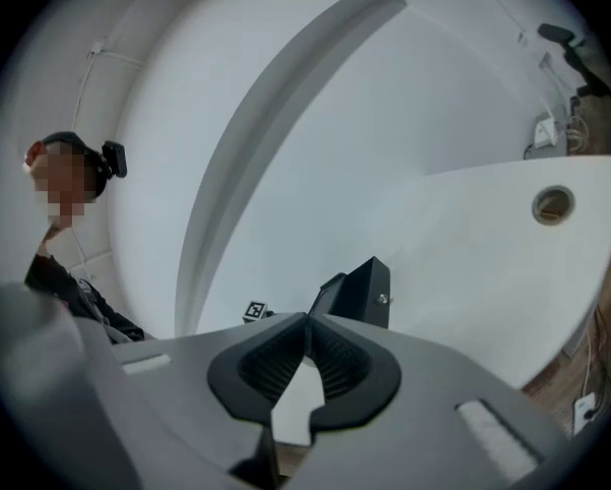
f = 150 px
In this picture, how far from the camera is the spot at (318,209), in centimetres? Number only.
61.6
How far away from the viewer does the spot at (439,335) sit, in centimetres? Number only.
15.2
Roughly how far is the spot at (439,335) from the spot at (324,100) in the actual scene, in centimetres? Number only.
79.0
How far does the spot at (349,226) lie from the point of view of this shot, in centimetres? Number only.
60.5
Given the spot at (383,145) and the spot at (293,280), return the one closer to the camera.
spot at (383,145)
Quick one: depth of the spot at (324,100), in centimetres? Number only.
47.7
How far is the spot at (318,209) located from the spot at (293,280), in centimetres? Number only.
35.5
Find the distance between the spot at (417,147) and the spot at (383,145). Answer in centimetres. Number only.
14.2
